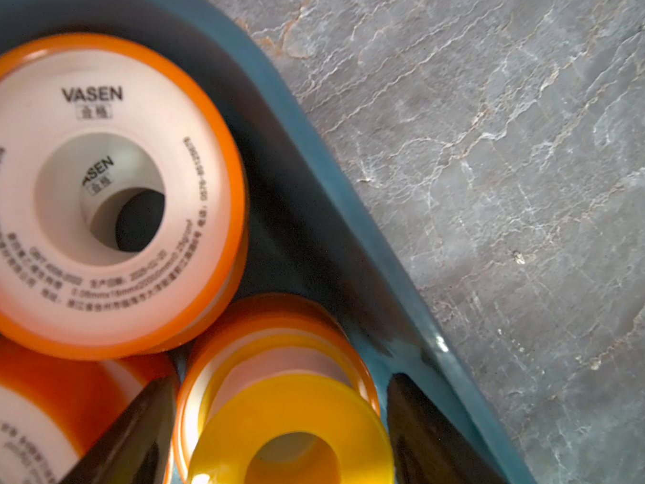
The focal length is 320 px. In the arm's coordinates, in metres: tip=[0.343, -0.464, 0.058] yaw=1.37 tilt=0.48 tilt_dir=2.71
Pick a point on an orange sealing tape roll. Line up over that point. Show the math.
Orange sealing tape roll: at (83, 136)
Where the gripper would land: (279, 391)
Offset right in the image ≈ -0.049 m
Offset up in the image ≈ 0.067 m
Image right, in the arm's axes = (cos(yaw), sin(yaw)) = (cos(1.37), sin(1.37)) = (0.199, 0.980)
Image up, in the arm's axes = (-sin(yaw), cos(yaw)) = (-0.980, 0.199)
Move = offset right × image right + offset up × image up = -0.049 × (0.199, 0.980) + 0.067 × (-0.980, 0.199) = (-0.075, -0.035) m
New position = tip + move = (0.343, -0.464) + (-0.075, -0.035) = (0.268, -0.499) m
Length of the move = √((-0.075)² + (-0.035)²) = 0.083 m
Already lined up (within 0.02 m)? 0.083 ≥ 0.02, so no
